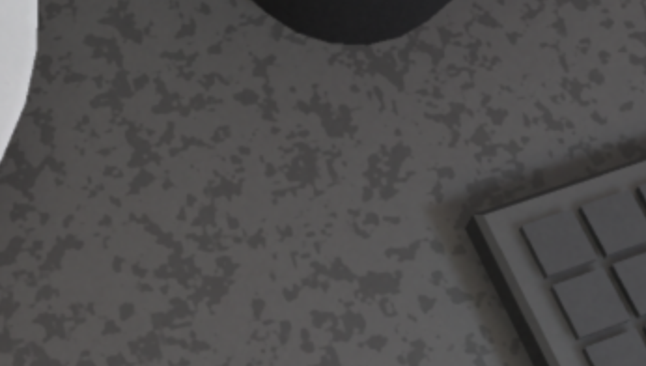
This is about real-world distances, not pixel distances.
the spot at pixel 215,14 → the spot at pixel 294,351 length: 11.3 cm
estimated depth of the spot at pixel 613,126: 42.5 cm
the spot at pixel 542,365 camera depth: 37.8 cm
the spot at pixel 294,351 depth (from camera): 37.8 cm
